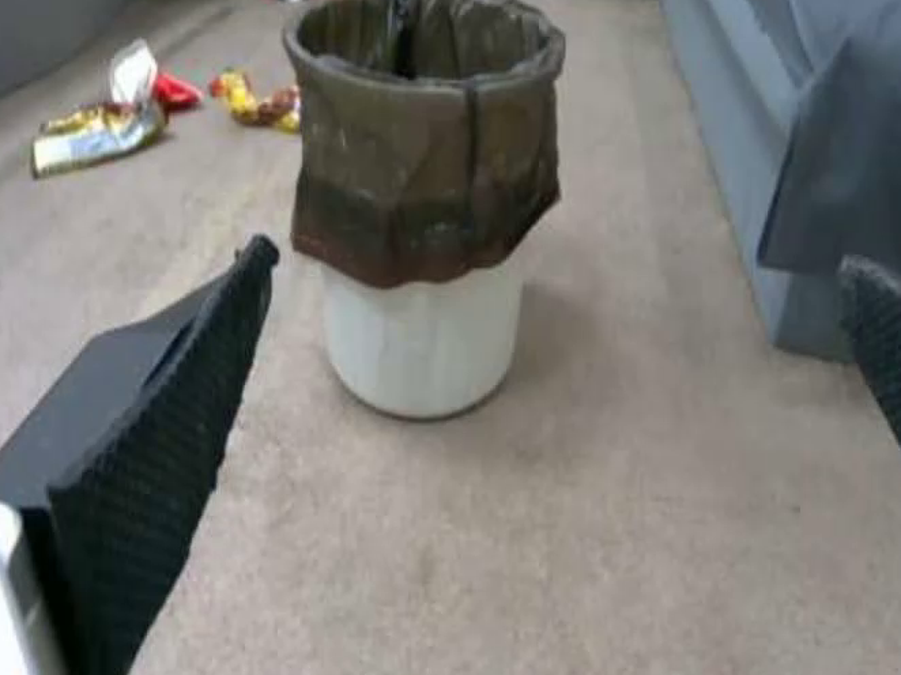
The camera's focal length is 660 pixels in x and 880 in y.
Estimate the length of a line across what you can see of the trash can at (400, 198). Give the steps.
Actual span ≈ 23.1 cm
Opposite edges: (295, 203), (558, 193)
Span in pixels = sqrt((558 - 295)^2 + (203 - 193)^2) = 263 px
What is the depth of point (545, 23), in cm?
61.6
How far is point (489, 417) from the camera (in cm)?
63.3
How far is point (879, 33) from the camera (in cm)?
59.2
